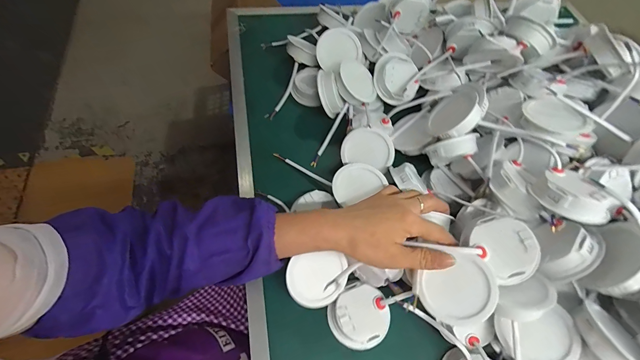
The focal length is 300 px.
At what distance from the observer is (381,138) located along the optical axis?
0.412 meters

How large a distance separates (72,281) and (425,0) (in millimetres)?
557

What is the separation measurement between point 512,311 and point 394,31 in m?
0.412

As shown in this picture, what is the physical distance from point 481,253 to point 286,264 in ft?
0.657

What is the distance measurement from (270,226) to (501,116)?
1.101 feet

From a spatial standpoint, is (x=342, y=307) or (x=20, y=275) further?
(x=342, y=307)

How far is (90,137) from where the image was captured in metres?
1.242

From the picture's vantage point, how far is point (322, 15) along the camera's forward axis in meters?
0.539

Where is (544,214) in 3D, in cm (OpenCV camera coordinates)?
(26.3, 4.0, 35.1)

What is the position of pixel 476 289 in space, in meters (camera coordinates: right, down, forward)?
(0.151, 0.106, 0.290)

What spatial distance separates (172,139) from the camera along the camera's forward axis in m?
1.376

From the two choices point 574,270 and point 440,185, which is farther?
point 440,185

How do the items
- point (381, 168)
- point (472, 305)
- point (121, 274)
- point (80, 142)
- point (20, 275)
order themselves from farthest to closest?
point (80, 142), point (381, 168), point (472, 305), point (121, 274), point (20, 275)

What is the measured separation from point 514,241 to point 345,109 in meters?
0.281

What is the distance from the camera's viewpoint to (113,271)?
254mm

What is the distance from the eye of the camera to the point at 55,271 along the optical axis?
22.1 cm

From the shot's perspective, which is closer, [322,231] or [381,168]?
[322,231]

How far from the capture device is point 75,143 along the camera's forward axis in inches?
46.63

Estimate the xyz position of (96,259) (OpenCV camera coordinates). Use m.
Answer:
(-0.184, 0.065, 0.247)

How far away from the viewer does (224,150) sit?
1340 millimetres

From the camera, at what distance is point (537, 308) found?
0.289m

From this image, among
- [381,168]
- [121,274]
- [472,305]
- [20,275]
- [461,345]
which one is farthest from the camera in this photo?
[381,168]

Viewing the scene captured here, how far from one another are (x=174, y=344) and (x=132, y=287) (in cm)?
18.1
